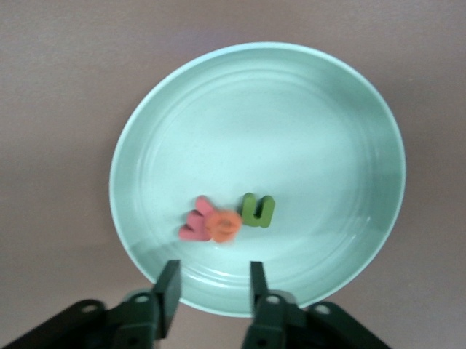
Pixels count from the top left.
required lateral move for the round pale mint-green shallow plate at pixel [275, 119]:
right
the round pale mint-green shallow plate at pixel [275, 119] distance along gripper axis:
41 mm
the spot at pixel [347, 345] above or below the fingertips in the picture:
below
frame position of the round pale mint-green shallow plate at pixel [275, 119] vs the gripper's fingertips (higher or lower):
higher
